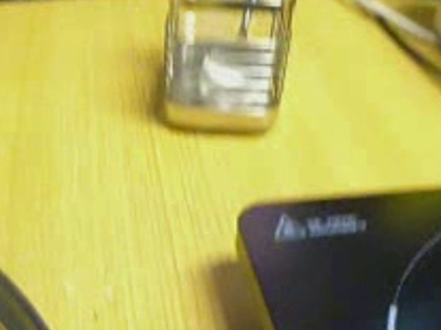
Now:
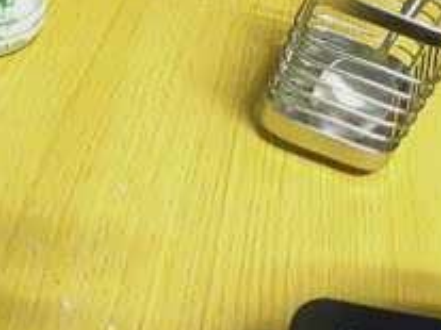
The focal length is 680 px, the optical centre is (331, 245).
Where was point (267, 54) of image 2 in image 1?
[153, 71]
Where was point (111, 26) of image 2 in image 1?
[20, 87]
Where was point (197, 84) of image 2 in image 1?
[107, 107]
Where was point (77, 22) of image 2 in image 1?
out of view
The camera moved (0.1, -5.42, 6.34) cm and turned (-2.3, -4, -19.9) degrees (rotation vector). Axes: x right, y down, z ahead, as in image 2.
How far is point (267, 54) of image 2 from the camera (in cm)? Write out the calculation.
Match in image 1: (153, 71)
Lens distortion: too large to triangulate
Depth: about 38.9 cm
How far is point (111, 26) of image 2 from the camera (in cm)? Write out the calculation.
Match in image 1: (20, 87)
Lens distortion: too large to triangulate
Depth: about 35.8 cm
